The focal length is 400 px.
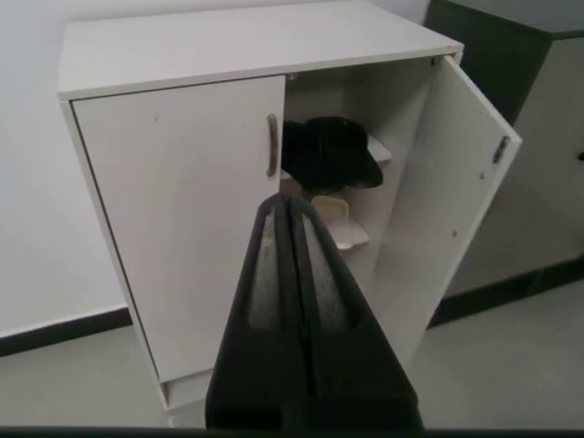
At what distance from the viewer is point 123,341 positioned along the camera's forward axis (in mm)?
938

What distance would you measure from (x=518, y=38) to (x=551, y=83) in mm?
83

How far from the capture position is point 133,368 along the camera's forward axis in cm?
89.5

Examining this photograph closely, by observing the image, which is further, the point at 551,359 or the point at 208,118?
the point at 551,359

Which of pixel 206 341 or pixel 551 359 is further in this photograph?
pixel 551 359

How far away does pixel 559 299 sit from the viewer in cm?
118.7

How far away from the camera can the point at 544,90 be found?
629mm

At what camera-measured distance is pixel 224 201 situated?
519mm

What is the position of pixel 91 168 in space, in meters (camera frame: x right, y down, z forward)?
(-0.215, -0.054, 0.412)

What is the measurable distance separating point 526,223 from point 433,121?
44.1 cm

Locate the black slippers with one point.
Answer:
(335, 149)

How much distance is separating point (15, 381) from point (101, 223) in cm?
66.1

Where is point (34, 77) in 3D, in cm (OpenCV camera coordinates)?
(-38.4, -21.2, 56.5)

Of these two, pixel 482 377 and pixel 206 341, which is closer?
pixel 206 341

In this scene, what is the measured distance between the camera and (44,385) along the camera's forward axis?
2.759 feet

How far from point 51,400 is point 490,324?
1.091 metres

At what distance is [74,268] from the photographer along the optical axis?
2.657 feet

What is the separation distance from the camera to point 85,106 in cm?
37.0
